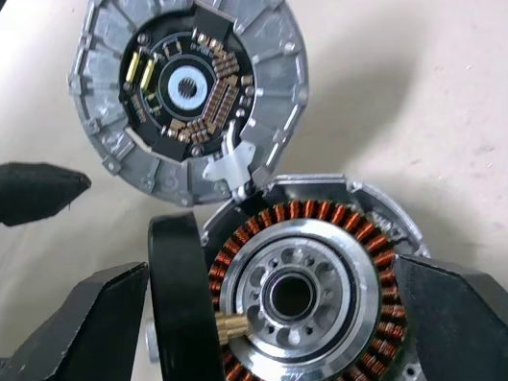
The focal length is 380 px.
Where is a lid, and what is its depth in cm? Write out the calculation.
Pixel: (189, 90)
Opposite edges: (75, 103), (306, 103)
Span in the image = 306 − 75 = 231 px
Real span ≈ 9.8 cm
Distance = focal length × real span ÷ span in the image = 380 × 9.8 ÷ 231 = 16.1 cm
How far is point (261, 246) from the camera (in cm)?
16.0
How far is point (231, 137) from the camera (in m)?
0.159
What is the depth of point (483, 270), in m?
0.138
